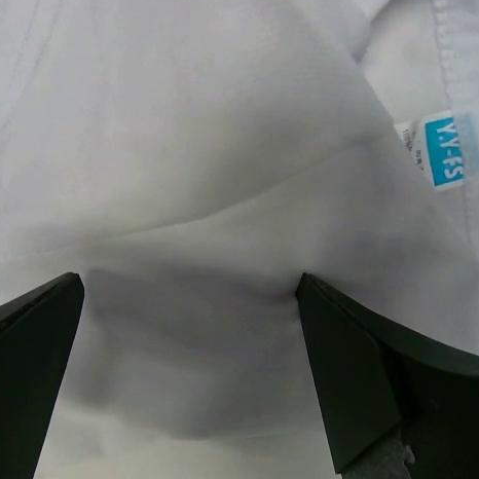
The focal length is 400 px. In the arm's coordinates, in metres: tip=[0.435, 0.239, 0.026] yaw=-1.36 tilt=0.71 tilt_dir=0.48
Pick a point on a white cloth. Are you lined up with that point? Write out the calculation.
White cloth: pixel (187, 147)
Going straight down, the gripper lands at: (191, 281)
Error right in the image ≈ -0.001 m
Error up in the image ≈ 0.049 m
Image right, in the arm's axes = (cos(yaw), sin(yaw)) = (cos(-1.36), sin(-1.36)) = (0.209, -0.978)
Image up, in the arm's axes = (-sin(yaw), cos(yaw)) = (0.978, 0.209)
Move = error right × image right + error up × image up = -0.001 × (0.209, -0.978) + 0.049 × (0.978, 0.209) = (0.048, 0.011) m
Target = tip + move = (0.435, 0.239) + (0.048, 0.011) = (0.483, 0.250) m
Distance to move = √(0.048² + 0.011²) = 0.049 m
Lined up (within 0.02 m)? 0.049 ≥ 0.02, so no
